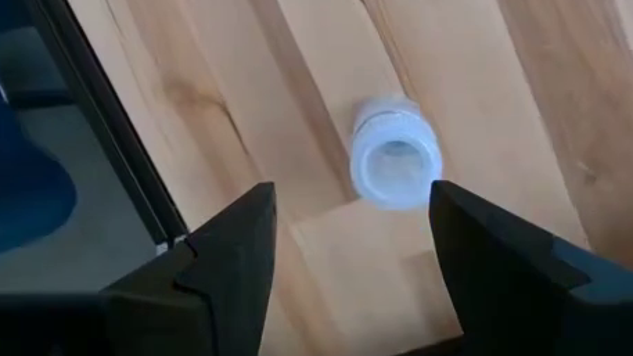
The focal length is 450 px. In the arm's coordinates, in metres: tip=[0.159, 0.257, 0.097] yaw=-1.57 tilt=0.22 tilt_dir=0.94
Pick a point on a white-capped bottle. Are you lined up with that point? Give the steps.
White-capped bottle: at (394, 155)
Going straight down, the gripper lands at: (372, 145)
Gap right in the image ≈ 0.007 m
Gap up in the image ≈ -0.004 m
Image right, in the arm's axes = (cos(yaw), sin(yaw)) = (cos(-1.57), sin(-1.57)) = (0.001, -1.000)
Image up, in the arm's axes = (-sin(yaw), cos(yaw)) = (1.000, 0.001)
Move = gap right × image right + gap up × image up = 0.007 × (0.001, -1.000) + (-0.004) × (1.000, 0.001) = (-0.004, -0.007) m
Goal = tip + move = (0.159, 0.257) + (-0.004, -0.007) = (0.155, 0.250) m
Length of the move = √((-0.004)² + (-0.007)²) = 0.008 m
Lined up (within 0.02 m)? 0.008 < 0.02, so yes
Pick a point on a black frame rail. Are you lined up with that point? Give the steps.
Black frame rail: at (74, 67)
Going straight down, the gripper lands at: (372, 145)
Gap right in the image ≈ -0.152 m
Gap up in the image ≈ 0.018 m
Image right, in the arm's axes = (cos(yaw), sin(yaw)) = (cos(-1.57), sin(-1.57)) = (0.001, -1.000)
Image up, in the arm's axes = (-sin(yaw), cos(yaw)) = (1.000, 0.001)
Move = gap right × image right + gap up × image up = -0.152 × (0.001, -1.000) + 0.018 × (1.000, 0.001) = (0.018, 0.152) m
Goal = tip + move = (0.159, 0.257) + (0.018, 0.152) = (0.177, 0.409) m
Length of the move = √(0.018² + 0.152²) = 0.153 m
Lined up (within 0.02 m)? 0.153 ≥ 0.02, so no
